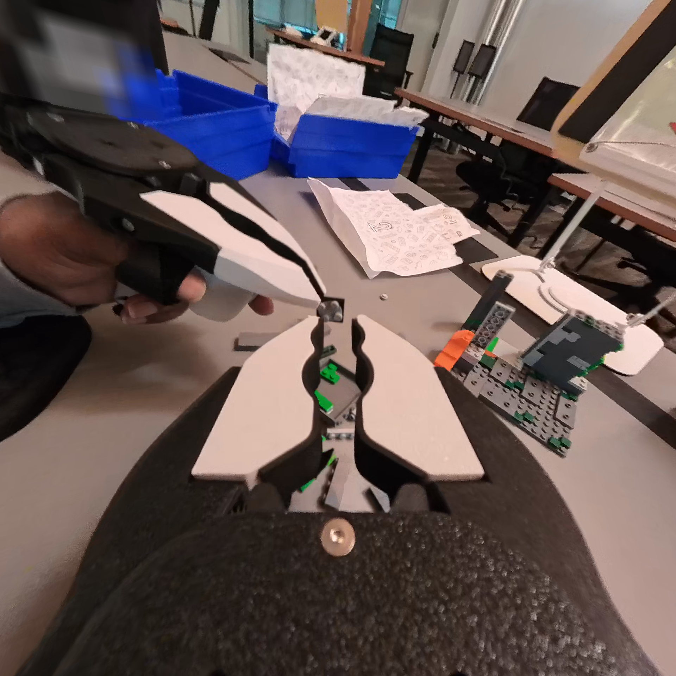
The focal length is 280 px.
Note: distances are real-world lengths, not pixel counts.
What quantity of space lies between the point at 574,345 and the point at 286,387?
29.5cm

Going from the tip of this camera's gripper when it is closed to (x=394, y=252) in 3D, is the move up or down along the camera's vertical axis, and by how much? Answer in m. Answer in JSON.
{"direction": "up", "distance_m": 0.117}

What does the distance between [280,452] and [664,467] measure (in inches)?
14.37

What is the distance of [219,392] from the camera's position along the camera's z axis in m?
0.085

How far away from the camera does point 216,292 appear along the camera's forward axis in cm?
15.4

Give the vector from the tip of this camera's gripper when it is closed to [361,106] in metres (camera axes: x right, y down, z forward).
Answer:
(0.040, -0.390, 0.345)

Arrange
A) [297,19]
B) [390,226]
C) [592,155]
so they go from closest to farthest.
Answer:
[592,155] < [390,226] < [297,19]

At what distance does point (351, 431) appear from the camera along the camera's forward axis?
0.692ft

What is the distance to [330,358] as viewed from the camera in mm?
254

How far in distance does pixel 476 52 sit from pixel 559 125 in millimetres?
5340

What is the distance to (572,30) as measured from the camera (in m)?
3.180

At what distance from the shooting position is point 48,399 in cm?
18.6

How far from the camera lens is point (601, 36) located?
3018mm

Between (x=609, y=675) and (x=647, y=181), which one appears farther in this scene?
(x=647, y=181)

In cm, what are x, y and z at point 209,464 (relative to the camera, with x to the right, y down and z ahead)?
(-2.9, 2.9, 6.5)

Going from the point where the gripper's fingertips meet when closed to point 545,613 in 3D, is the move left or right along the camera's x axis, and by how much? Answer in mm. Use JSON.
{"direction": "right", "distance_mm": 30}

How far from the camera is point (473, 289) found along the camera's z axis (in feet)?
1.302

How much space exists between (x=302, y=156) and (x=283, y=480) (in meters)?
0.585

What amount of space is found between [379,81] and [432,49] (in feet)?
5.899

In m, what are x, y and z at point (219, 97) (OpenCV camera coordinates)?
(-0.211, -0.431, 0.508)

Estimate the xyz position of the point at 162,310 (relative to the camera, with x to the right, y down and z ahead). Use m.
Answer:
(-0.112, -0.018, 0.181)

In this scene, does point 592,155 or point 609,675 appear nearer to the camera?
point 609,675

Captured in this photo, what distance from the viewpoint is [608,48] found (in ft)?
9.846

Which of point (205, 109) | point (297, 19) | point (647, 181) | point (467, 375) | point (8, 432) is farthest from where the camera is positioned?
point (297, 19)

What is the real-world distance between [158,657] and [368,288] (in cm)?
33.5

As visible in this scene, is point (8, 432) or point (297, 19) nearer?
point (8, 432)

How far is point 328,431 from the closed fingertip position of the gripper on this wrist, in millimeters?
99
